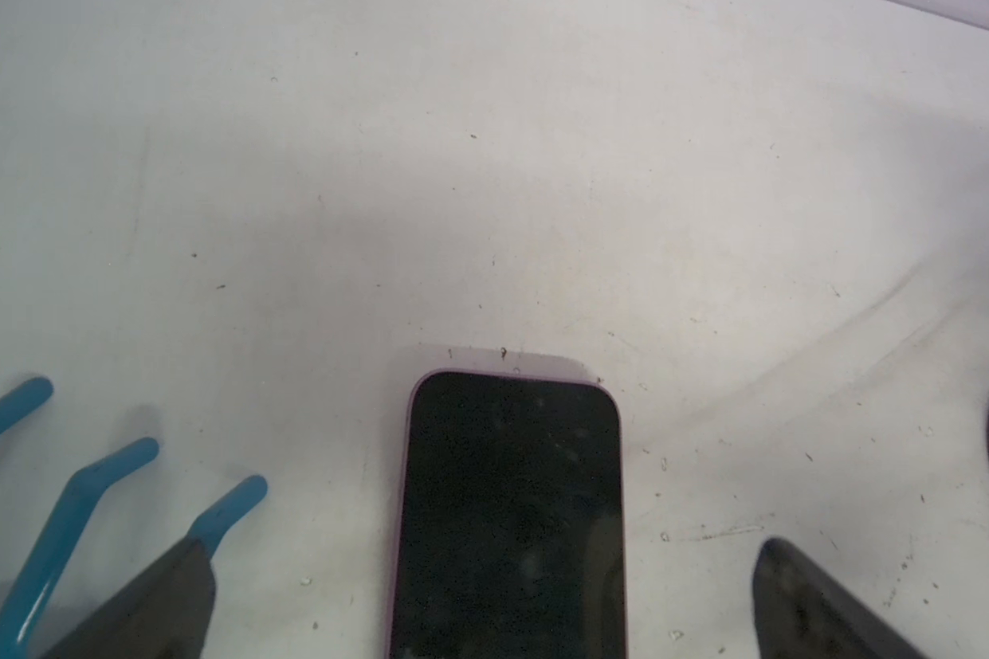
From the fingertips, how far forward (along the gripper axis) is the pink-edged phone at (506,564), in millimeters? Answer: 43 millimeters
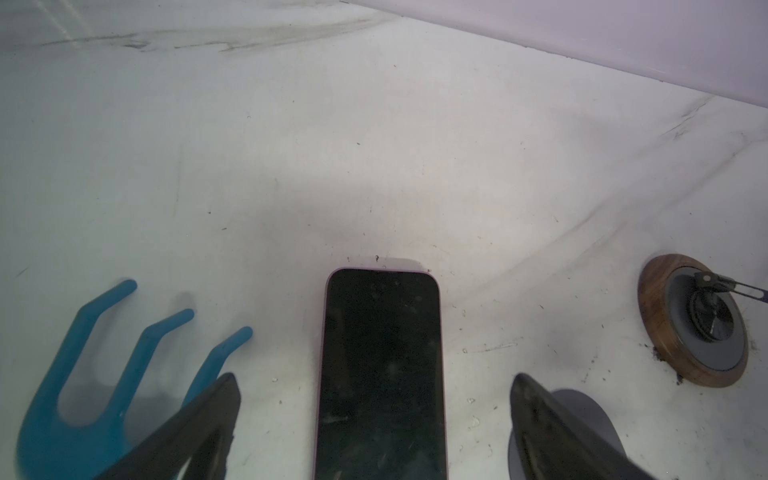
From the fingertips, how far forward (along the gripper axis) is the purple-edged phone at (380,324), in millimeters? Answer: 58 millimeters
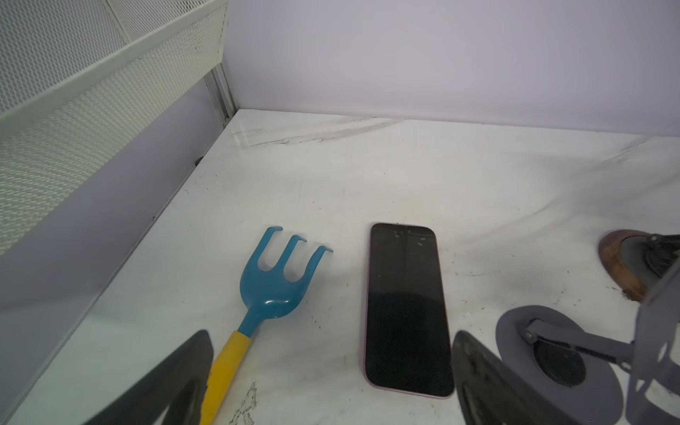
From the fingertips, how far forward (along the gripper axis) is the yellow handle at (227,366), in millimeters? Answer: 50 millimeters
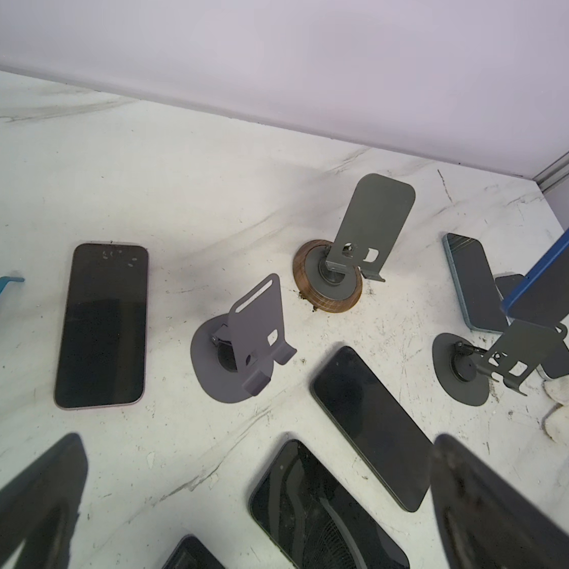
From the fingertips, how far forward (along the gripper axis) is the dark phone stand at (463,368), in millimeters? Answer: 259 millimeters
